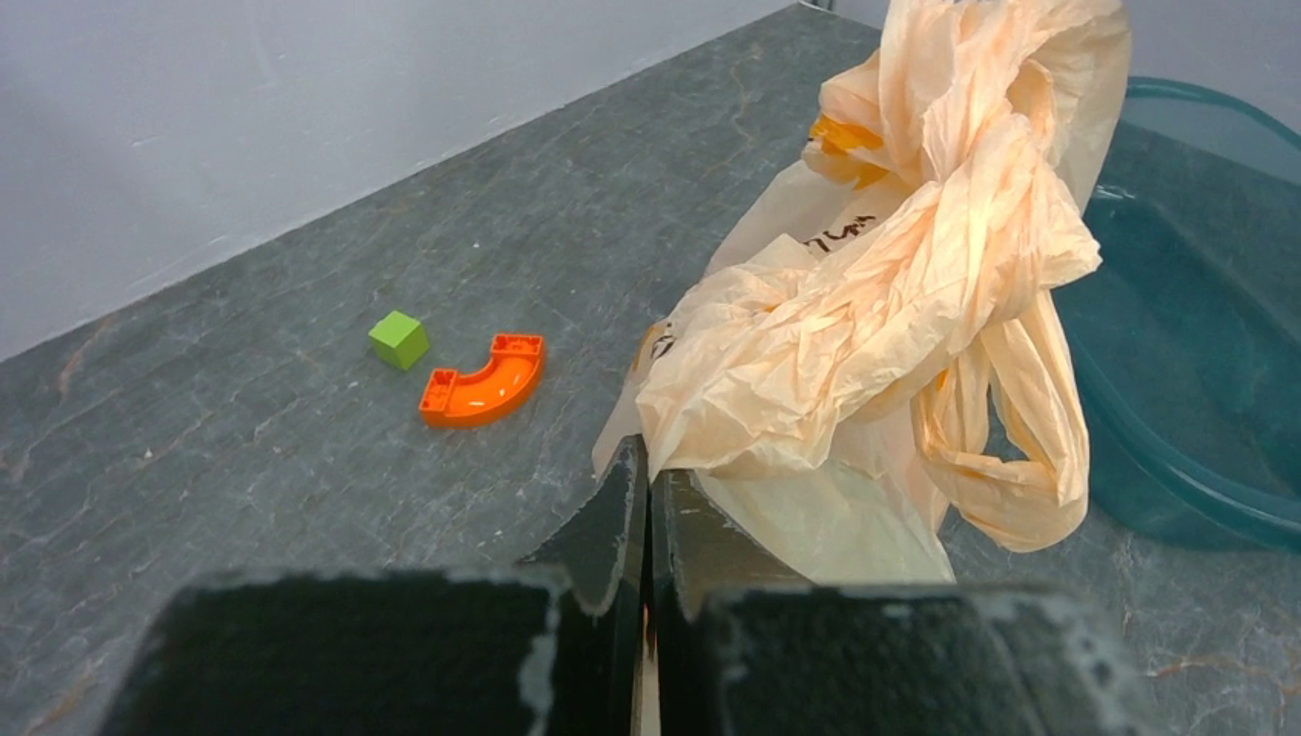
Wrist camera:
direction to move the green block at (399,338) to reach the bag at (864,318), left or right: right
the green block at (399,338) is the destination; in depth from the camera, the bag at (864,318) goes farther
